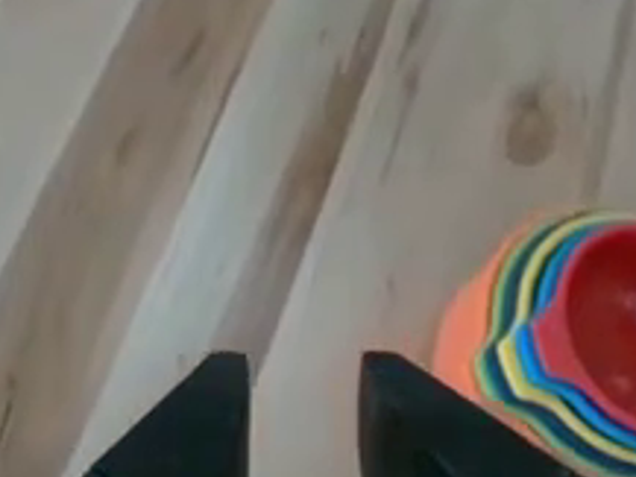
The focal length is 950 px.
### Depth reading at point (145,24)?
33.7 cm.

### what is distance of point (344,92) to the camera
35.0 cm.

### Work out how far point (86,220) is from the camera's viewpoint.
30.4 cm.

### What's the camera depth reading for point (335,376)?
30.9 cm.

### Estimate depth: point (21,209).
29.9 cm.

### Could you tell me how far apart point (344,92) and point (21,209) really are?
12.4 cm.

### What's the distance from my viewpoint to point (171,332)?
29.9 cm.

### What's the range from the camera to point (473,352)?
27.3 cm.

